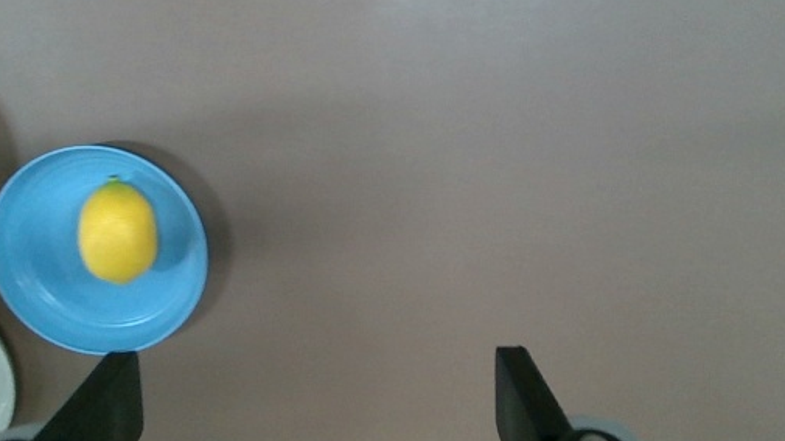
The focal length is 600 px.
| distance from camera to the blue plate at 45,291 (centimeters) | 54.8 |
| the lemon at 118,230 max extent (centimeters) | 8.7 |
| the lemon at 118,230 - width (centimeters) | 6.1 |
